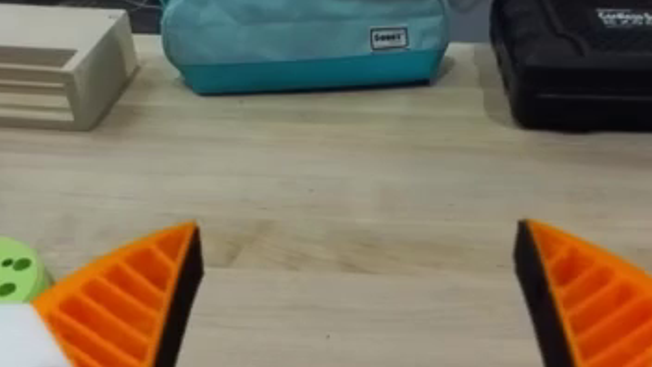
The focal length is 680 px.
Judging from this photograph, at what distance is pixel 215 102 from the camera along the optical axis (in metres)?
0.562

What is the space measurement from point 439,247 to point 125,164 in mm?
235

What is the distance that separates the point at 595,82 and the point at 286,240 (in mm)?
256

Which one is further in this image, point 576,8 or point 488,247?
point 576,8

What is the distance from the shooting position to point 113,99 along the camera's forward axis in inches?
22.15

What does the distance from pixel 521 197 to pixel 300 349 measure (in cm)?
19.2

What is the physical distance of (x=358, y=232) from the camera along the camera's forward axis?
430mm

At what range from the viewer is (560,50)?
1.623 ft

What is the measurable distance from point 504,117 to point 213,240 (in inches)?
10.01

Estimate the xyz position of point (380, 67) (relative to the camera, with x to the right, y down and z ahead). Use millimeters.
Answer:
(46, -96, 565)

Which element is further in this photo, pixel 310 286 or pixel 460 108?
pixel 460 108

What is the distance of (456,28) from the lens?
141.5 cm

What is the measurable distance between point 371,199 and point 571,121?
17.4cm

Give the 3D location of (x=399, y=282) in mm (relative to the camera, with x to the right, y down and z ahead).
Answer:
(43, 58, 395)

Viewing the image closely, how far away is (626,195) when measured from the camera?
45.4 cm

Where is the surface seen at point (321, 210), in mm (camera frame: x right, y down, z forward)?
(-3, 18, 448)

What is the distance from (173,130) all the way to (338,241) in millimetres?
181

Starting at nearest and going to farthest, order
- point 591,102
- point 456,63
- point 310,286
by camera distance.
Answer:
point 310,286 < point 591,102 < point 456,63

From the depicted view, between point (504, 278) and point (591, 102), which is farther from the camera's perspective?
point (591, 102)

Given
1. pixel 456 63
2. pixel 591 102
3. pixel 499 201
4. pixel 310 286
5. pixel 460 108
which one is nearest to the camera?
pixel 310 286

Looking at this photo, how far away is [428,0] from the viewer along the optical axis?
56.3cm

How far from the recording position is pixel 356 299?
15.17 inches

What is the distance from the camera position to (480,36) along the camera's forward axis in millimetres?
1389
